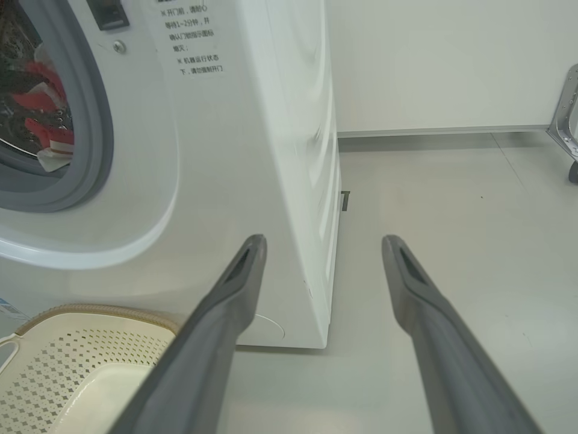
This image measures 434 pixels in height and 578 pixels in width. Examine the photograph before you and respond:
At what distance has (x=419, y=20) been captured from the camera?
0.634 metres

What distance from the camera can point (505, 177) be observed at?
2.282 ft

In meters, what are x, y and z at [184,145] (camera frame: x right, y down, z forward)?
(-0.081, -0.056, 0.240)

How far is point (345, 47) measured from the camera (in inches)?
27.55

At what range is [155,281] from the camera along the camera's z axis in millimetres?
370

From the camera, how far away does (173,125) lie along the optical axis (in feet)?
0.760

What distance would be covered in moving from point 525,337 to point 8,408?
74.8 centimetres

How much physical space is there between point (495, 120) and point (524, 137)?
17.9 cm

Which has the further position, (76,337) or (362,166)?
(362,166)

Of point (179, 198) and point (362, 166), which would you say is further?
point (362, 166)

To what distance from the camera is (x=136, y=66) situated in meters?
0.224

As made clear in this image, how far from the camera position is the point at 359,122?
2.647 ft

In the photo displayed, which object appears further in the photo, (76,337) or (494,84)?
(494,84)

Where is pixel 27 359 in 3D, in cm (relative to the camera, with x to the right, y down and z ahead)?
(-37.5, 20.4, 41.9)

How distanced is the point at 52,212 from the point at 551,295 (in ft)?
2.382

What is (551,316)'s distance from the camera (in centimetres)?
41.6

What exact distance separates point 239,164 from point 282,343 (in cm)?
30.9
